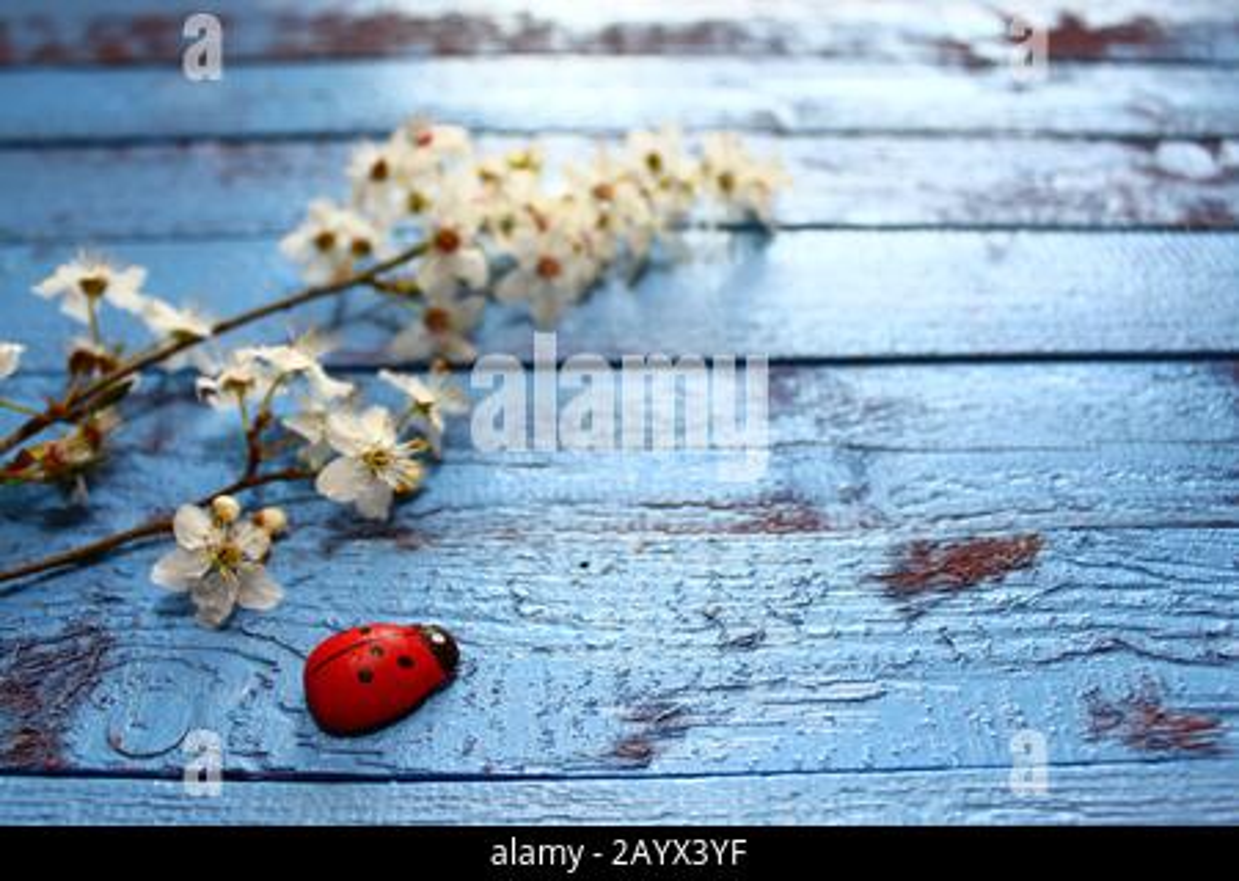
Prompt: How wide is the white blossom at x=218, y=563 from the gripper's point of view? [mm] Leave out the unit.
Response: 21

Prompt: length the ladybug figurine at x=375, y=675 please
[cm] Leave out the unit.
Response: 2.3

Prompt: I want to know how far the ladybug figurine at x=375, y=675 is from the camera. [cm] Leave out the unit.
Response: 34.8

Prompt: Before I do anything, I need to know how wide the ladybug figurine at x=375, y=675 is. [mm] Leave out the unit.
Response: 14

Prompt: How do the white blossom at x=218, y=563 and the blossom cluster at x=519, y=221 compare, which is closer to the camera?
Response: white blossom

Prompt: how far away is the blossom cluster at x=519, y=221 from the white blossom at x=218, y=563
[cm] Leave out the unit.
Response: 10.5

